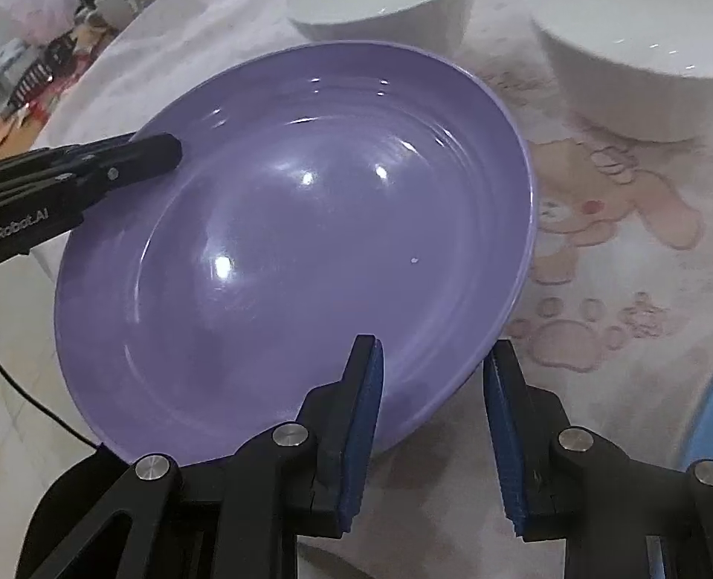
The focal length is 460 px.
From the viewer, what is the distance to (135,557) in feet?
0.181

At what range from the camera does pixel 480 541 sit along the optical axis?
128mm

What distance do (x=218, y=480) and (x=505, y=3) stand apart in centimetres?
32.7

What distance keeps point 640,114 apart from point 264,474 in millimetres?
181

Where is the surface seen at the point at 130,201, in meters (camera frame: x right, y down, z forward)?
(-0.112, -0.039, 0.203)

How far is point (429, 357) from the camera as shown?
0.455ft

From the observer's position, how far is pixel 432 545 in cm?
13.2

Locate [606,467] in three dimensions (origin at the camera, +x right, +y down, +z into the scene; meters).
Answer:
(0.041, 0.032, 0.066)

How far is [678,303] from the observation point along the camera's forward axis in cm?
14.0

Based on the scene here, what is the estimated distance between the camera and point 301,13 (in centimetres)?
23.2

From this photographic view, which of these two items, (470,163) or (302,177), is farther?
(302,177)

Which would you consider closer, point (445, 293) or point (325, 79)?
point (445, 293)

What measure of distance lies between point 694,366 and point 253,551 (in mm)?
151

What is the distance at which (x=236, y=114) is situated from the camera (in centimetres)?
21.3

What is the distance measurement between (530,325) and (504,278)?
3.9cm

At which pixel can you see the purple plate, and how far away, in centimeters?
(295,235), 18.4 centimeters

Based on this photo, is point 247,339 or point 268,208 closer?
point 247,339

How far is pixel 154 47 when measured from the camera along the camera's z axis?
0.389 m
